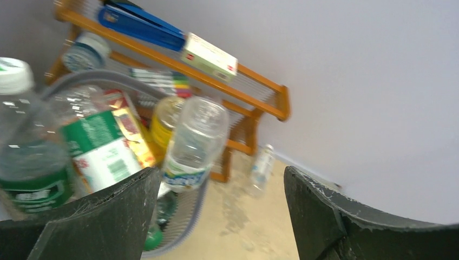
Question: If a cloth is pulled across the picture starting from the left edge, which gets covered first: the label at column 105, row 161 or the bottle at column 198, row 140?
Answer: the label

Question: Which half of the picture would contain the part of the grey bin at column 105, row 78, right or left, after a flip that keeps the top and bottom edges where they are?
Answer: right

